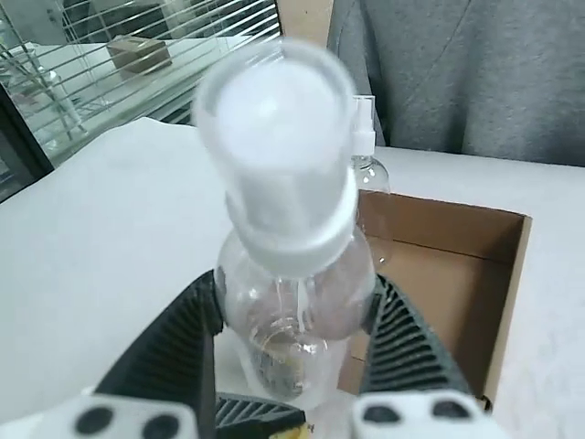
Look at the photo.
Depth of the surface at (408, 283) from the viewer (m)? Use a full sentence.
The surface at (408, 283) is at a depth of 0.35 meters.
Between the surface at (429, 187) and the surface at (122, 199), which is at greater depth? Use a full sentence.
Of the surface at (429, 187) and the surface at (122, 199), the one sitting further away is the surface at (122, 199).
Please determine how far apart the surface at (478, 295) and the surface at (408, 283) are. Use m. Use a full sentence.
The surface at (408, 283) lies at a distance from the surface at (478, 295) of about 0.06 meters.
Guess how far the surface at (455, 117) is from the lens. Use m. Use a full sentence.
The surface at (455, 117) appears at a camera distance of 0.49 meters.
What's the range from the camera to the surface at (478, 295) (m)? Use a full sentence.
Looking through the camera, the surface at (478, 295) is about 0.33 meters away.
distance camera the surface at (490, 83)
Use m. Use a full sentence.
Along the camera's viewing axis, the surface at (490, 83) is 0.45 meters out.
